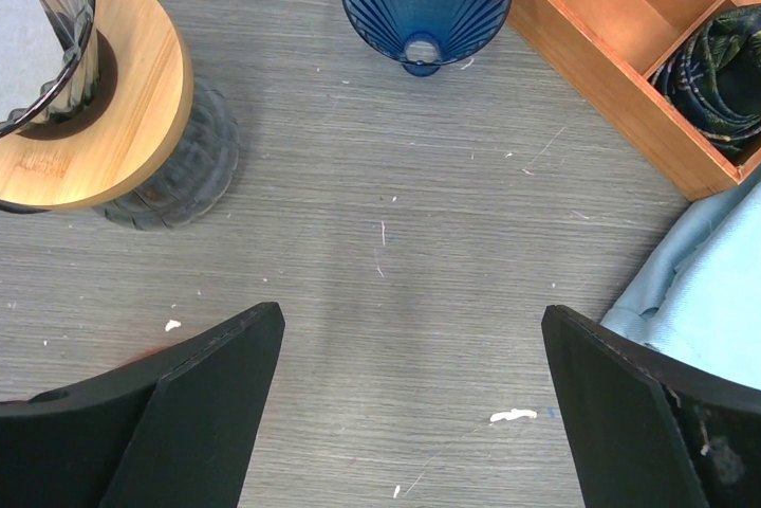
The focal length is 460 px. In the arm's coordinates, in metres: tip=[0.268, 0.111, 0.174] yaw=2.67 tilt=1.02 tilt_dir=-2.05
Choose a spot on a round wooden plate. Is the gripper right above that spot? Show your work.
Round wooden plate: at (70, 164)
Spot straight below the gripper: (408, 320)
Error right in the image ≈ -0.152 m
Error up in the image ≈ 0.069 m
Image right, in the arm's axes = (cos(yaw), sin(yaw)) = (cos(2.67), sin(2.67)) = (-0.891, 0.454)
Image up, in the arm's axes = (-sin(yaw), cos(yaw)) = (-0.454, -0.891)
Move = error right * image right + error up * image up = -0.152 * (-0.891, 0.454) + 0.069 * (-0.454, -0.891) = (0.104, -0.130) m
Target = tip + move = (0.268, 0.111) + (0.104, -0.130) = (0.372, -0.019) m
Length of the move = sqrt(0.104^2 + (-0.130)^2) = 0.166 m
Lined up (within 0.02 m)? 0.166 >= 0.02, so no
